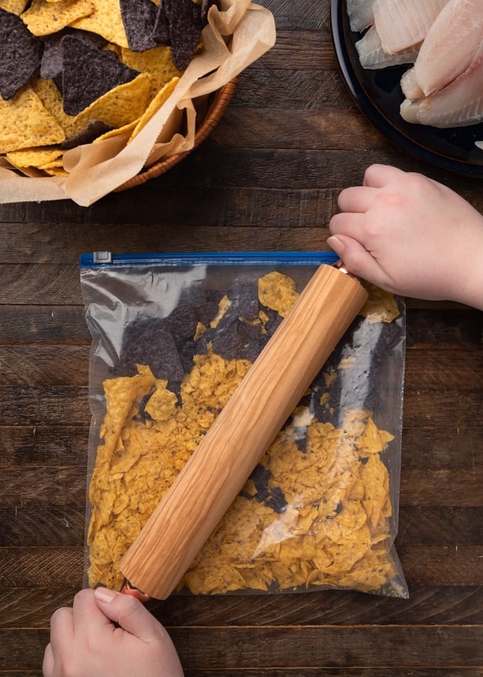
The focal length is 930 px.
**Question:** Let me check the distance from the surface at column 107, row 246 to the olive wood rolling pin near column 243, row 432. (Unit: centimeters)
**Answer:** roughly 19.6 centimeters

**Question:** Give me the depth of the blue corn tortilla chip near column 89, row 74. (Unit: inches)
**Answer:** roughly 27.2 inches

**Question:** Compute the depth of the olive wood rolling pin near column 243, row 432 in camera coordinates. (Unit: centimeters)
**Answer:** roughly 72.1 centimeters

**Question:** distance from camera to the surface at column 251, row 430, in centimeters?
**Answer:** roughly 72.2 centimeters

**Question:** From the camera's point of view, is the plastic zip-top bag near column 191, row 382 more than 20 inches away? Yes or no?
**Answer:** yes

